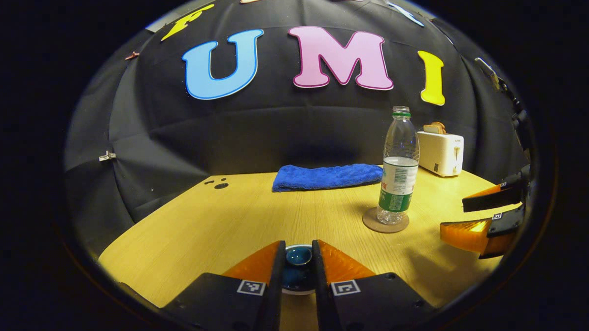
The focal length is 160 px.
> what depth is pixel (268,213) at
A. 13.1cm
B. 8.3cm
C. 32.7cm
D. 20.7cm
C.
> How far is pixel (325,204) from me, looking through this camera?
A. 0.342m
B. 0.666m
A.
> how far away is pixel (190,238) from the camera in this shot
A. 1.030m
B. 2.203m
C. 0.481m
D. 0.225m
D.
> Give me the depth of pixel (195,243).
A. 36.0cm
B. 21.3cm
B.
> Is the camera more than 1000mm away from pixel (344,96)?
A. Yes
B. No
B.
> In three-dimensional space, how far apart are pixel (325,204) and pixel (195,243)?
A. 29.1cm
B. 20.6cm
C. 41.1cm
A.
